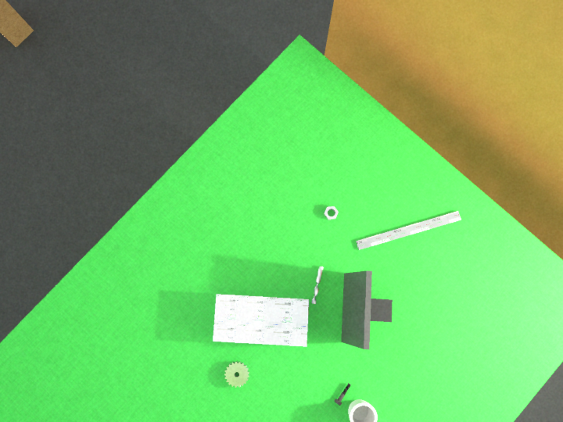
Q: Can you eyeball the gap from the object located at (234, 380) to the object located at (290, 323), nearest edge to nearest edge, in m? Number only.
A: 0.04
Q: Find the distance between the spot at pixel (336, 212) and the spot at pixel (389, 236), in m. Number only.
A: 0.12
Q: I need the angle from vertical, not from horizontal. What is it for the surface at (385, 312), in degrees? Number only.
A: 90
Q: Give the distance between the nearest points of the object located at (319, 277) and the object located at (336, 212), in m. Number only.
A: 0.10
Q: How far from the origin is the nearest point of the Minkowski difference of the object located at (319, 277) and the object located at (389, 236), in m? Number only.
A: 0.08
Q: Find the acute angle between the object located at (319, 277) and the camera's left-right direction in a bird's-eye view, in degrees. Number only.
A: 78
